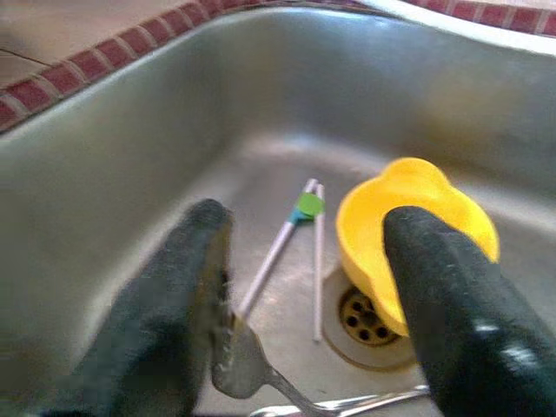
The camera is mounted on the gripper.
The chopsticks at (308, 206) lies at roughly 32.1 cm from the camera.
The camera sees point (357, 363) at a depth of 23.8 cm.
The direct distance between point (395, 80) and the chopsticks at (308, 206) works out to 12.8 cm.
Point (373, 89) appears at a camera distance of 28.7 cm.
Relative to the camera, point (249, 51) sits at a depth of 29.9 cm.
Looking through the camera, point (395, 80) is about 27.3 cm away.
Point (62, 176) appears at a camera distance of 21.2 cm.
